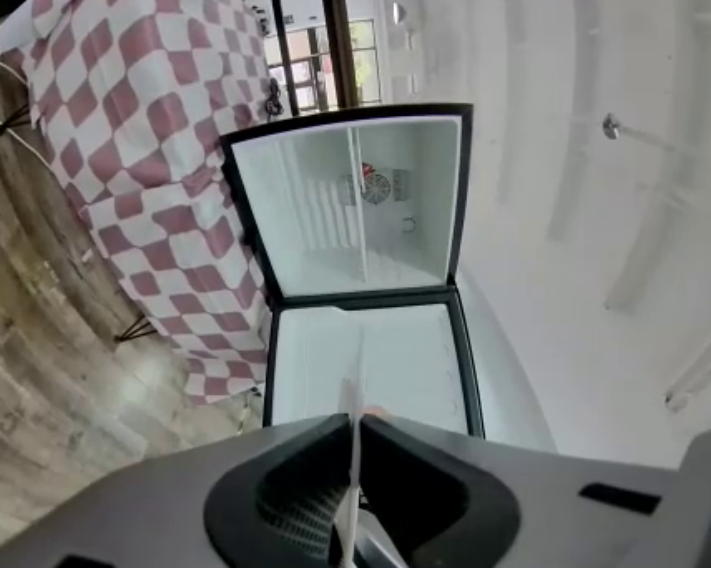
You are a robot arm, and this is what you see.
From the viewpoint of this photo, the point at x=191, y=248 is 42.7 cm away.
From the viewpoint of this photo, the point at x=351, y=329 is 55.7 cm away.
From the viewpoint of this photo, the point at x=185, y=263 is 44.7 cm away.
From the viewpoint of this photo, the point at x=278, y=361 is 49.1 cm away.
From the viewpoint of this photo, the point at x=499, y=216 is 329.5 cm away.
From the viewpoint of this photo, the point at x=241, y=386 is 68.7 cm away.
